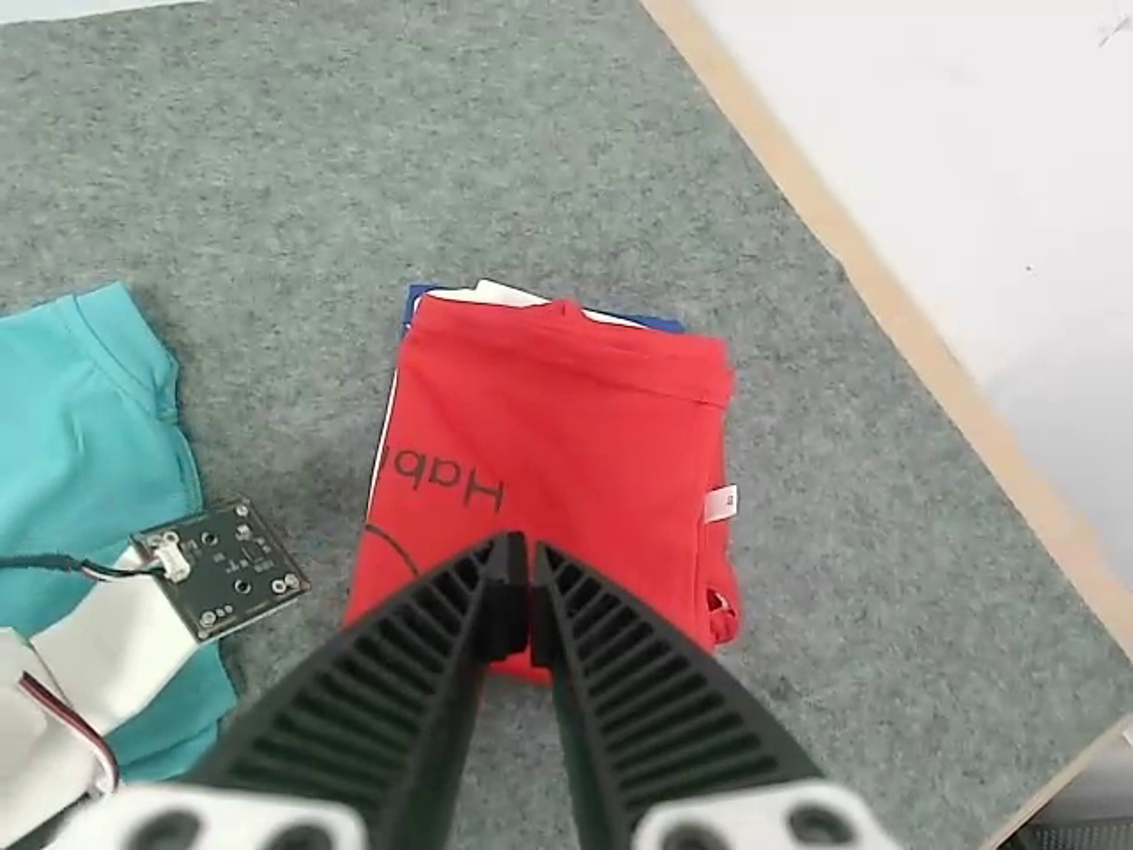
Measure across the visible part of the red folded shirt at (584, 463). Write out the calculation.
Physical size ≈ 15.1 cm
Endpoints: (378, 447), (722, 475)
Size in pixels = √((722 - 378)² + (475 - 447)²) = 345 px
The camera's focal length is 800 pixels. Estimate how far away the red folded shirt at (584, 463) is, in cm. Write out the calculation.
Distance = focal length · physical size / size in pixels = 800 · 15.1 / 345 = 35.0 cm
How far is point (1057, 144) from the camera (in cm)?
42.5
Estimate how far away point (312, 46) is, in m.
0.481
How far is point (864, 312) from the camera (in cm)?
50.5
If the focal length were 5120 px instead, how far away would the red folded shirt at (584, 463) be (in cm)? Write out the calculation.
Distance = focal length · physical size / size in pixels = 5120 · 15.1 / 345 = 224.1 cm
